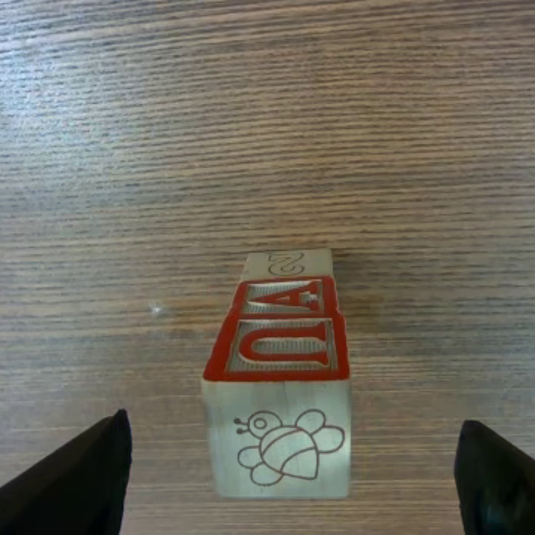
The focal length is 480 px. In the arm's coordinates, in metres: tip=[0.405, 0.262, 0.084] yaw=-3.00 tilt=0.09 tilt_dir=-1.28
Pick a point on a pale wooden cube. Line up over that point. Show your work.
Pale wooden cube: pixel (277, 391)
Where the gripper would land: (293, 423)
Offset right in the picture ≈ -0.004 m
Offset up in the picture ≈ 0.009 m
Picture right, in the arm's axes = (cos(yaw), sin(yaw)) = (cos(-3.00), sin(-3.00)) = (-0.990, -0.141)
Picture up, in the arm's axes = (-sin(yaw), cos(yaw)) = (0.141, -0.990)
Move = offset right * picture right + offset up * picture up = -0.004 * (-0.990, -0.141) + 0.009 * (0.141, -0.990) = (0.005, -0.008) m
Goal = tip + move = (0.405, 0.262) + (0.005, -0.008) = (0.410, 0.254) m
Distance to move = sqrt(0.005^2 + (-0.008)^2) = 0.009 m
Already lined up (within 0.02 m)? 0.009 < 0.02, so yes
